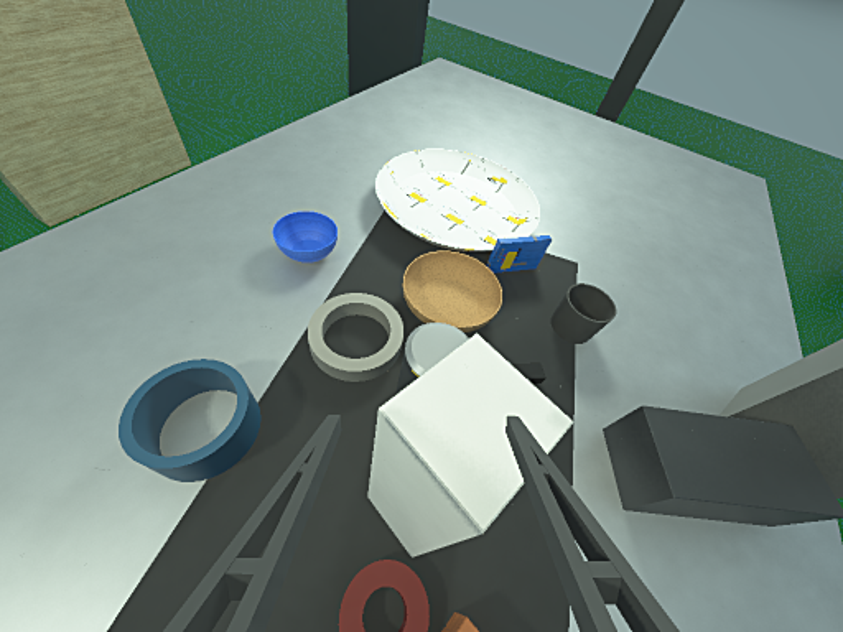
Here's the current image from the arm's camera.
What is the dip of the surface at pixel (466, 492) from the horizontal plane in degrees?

1

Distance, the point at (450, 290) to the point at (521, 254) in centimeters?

12

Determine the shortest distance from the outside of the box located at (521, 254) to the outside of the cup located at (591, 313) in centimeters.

8

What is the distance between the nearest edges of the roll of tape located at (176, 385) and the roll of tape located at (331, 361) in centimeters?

7

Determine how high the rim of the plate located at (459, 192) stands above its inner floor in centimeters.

3

